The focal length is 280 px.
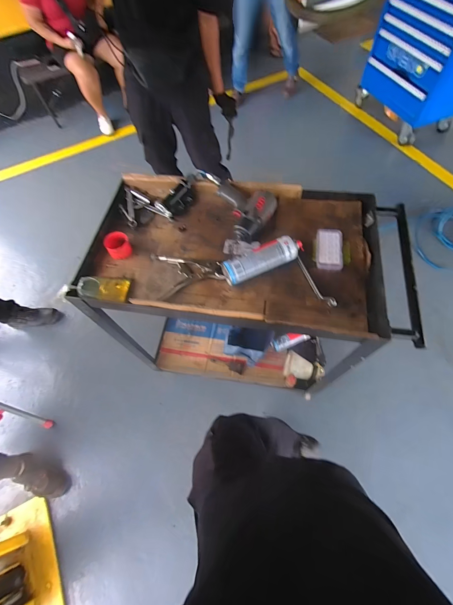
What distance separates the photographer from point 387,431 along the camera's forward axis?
1.655 meters

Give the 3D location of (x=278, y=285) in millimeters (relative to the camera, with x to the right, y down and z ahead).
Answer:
(139, -46, 736)

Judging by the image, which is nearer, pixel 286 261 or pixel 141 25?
pixel 286 261

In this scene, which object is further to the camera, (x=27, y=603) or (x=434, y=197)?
(x=434, y=197)

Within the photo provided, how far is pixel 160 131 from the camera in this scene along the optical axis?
4.868 ft

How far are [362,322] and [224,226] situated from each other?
47.8cm

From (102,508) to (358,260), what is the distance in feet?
4.960

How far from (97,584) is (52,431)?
679 mm

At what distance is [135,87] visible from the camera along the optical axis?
1311 millimetres

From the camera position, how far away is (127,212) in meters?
0.898

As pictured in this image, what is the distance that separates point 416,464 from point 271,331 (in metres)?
1.226

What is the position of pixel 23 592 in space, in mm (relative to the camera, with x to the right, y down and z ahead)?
(-836, 1191, 1131)

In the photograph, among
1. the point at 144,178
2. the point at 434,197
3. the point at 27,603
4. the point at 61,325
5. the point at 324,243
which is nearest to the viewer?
the point at 324,243

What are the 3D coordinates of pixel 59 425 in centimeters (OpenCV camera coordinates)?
(-85.9, 63.3, 141.4)

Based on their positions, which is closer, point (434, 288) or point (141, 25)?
point (141, 25)

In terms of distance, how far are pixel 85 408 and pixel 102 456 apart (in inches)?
10.31

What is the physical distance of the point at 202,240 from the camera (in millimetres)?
836

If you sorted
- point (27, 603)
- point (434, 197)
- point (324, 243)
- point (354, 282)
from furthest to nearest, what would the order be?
point (434, 197)
point (27, 603)
point (324, 243)
point (354, 282)

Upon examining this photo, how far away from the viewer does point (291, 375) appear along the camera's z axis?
1.279 meters

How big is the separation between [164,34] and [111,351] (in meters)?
1.479

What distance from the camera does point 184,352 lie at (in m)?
1.469

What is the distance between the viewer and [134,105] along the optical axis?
1383 mm

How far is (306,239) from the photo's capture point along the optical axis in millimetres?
817
